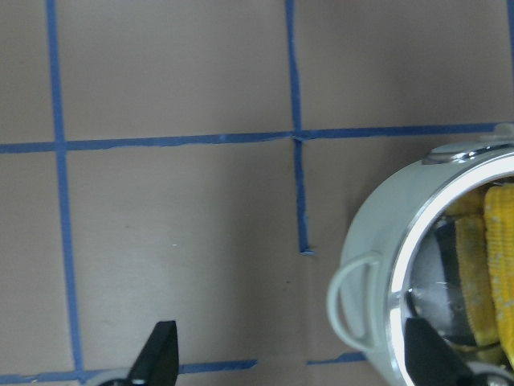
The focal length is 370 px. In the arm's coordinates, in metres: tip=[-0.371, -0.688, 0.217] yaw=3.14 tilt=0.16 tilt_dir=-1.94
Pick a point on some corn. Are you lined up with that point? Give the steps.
Corn: pixel (499, 208)
Spot straight below the gripper: (260, 258)
Offset right in the image ≈ 0.201 m
Offset up in the image ≈ 0.046 m
Image right, in the arm's axes = (cos(yaw), sin(yaw)) = (cos(3.14), sin(3.14)) = (-1.000, 0.002)
Image up, in the arm's axes = (-sin(yaw), cos(yaw)) = (-0.002, -1.000)
Move = offset right × image right + offset up × image up = 0.201 × (-1.000, 0.002) + 0.046 × (-0.002, -1.000) = (-0.201, -0.046) m
New position = tip + move = (-0.371, -0.688) + (-0.201, -0.046) = (-0.572, -0.734) m
Length of the move = √((-0.201)² + (-0.046)²) = 0.206 m
Lined up (within 0.02 m)? 0.206 ≥ 0.02, so no
